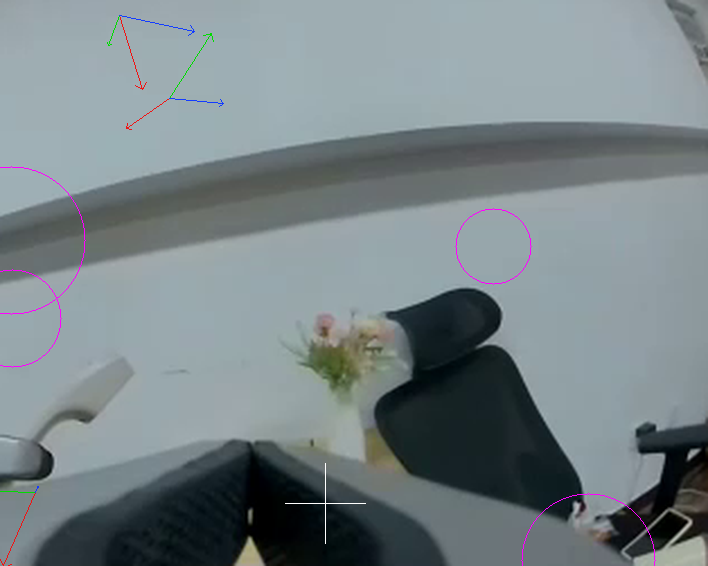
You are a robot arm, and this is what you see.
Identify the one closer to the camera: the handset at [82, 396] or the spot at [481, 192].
The handset at [82, 396]
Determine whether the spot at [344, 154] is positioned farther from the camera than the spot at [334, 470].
Yes
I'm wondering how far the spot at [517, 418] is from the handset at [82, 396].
103.6 centimeters
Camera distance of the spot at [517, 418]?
93.5 centimeters
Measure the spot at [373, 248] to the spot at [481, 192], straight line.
41.5 centimeters
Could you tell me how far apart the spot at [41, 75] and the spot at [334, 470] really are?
119.8 centimeters
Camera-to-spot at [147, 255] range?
83.3 centimeters
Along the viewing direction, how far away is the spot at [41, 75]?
60.7 centimeters
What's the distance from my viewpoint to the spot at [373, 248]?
99.3 centimeters
